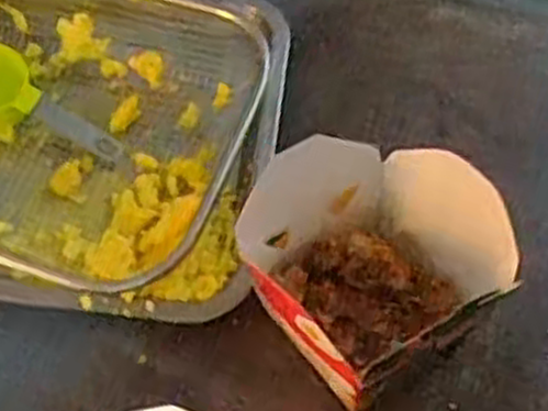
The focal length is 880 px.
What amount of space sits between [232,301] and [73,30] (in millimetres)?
236

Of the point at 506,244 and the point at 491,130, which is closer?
the point at 506,244

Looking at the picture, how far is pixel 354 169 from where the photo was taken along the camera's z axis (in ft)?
1.627

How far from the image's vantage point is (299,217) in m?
0.499

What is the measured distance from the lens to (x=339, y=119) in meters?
0.607

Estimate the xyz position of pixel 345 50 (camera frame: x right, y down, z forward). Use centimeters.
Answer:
(5.1, -11.3, 63.7)

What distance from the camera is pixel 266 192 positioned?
1.610ft

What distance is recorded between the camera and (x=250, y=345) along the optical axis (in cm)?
52.2

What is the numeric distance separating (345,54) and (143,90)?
149 mm

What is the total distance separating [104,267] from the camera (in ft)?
1.725

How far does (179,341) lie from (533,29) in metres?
0.347

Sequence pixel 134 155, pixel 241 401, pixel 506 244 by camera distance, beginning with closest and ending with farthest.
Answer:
pixel 506 244 → pixel 241 401 → pixel 134 155

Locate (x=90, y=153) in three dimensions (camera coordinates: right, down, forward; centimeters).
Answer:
(-12.5, -3.6, 59.1)

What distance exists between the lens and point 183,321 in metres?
0.525

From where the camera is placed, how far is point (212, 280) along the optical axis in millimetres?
535

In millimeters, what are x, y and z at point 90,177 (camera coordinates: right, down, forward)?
(-123, -19, 584)

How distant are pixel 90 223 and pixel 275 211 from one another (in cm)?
13.7

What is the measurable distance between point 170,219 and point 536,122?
0.264 metres

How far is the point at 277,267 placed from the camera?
50.7cm

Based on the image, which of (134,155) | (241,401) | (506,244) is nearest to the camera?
(506,244)

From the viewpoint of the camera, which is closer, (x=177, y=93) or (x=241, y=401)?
(x=241, y=401)

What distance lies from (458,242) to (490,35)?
0.721ft

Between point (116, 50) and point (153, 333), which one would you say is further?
point (116, 50)
